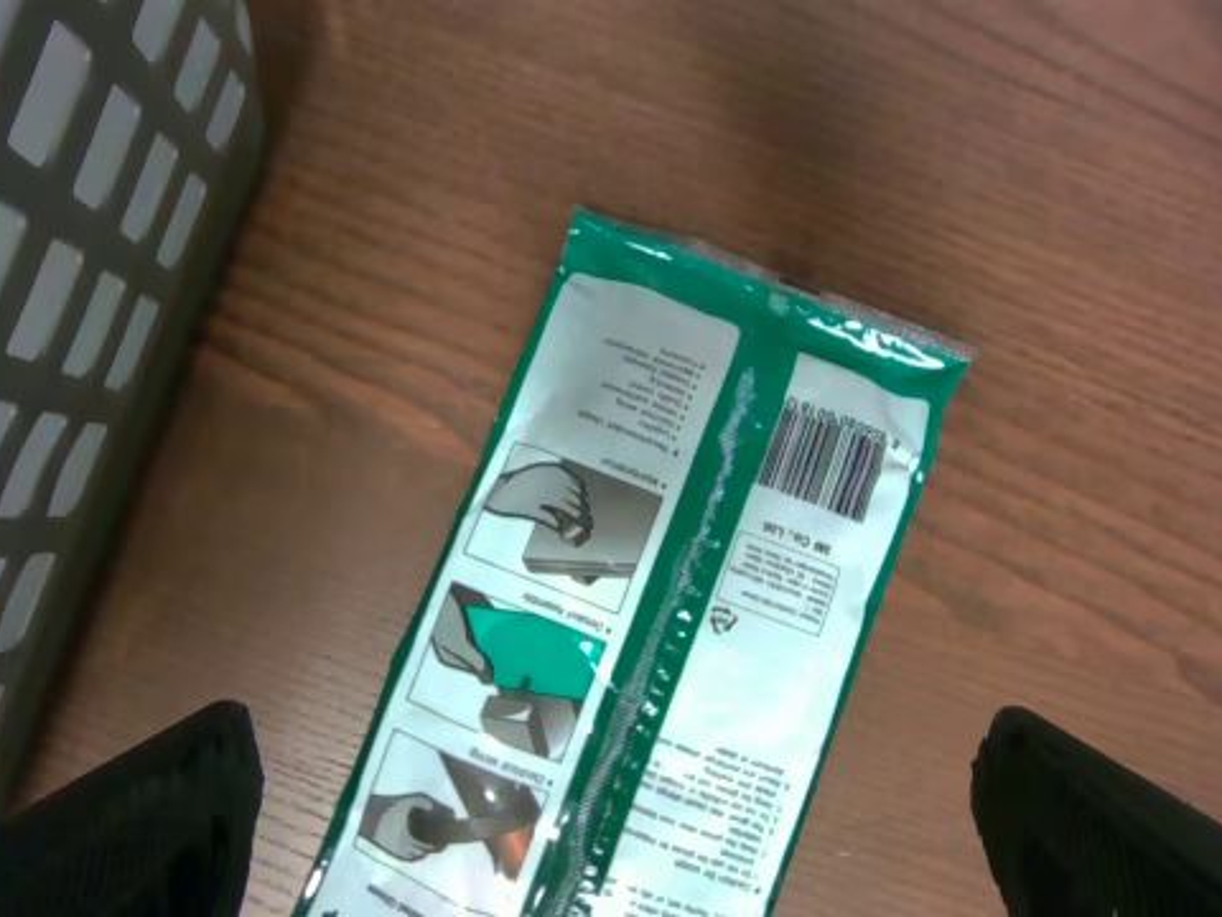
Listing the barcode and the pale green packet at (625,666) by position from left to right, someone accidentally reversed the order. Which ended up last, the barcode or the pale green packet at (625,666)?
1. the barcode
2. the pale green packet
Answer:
2.
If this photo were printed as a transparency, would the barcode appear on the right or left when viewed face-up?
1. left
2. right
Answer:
2.
